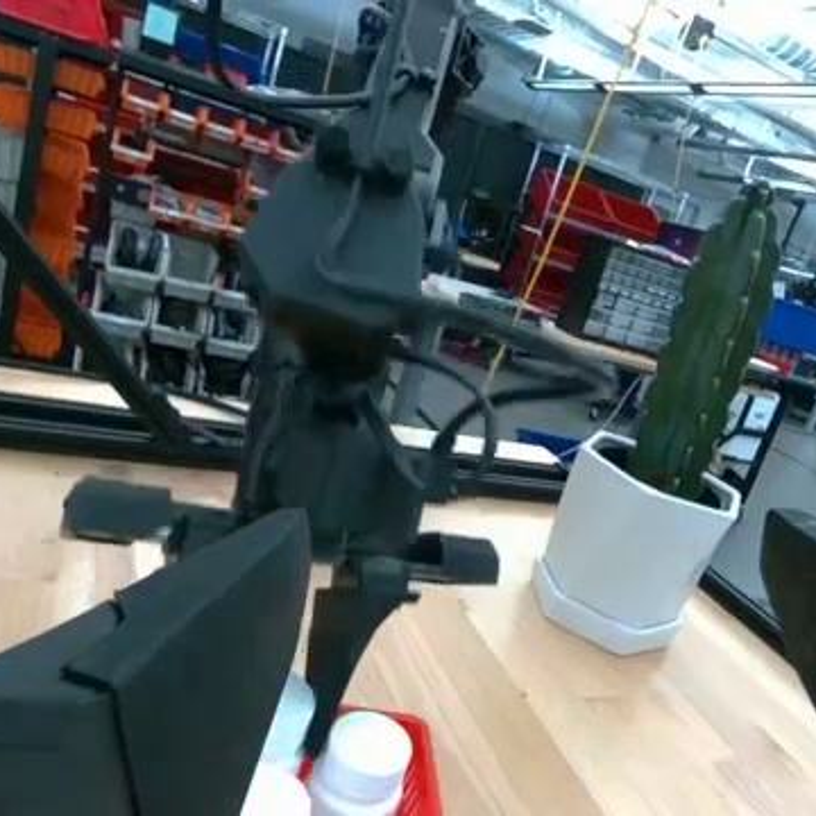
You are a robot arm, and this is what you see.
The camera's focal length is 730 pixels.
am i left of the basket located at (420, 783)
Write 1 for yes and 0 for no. 0
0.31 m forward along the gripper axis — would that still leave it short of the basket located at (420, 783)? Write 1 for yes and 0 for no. 0
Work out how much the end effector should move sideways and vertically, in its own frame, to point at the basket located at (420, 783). 0.028 m to the left; 0.216 m down
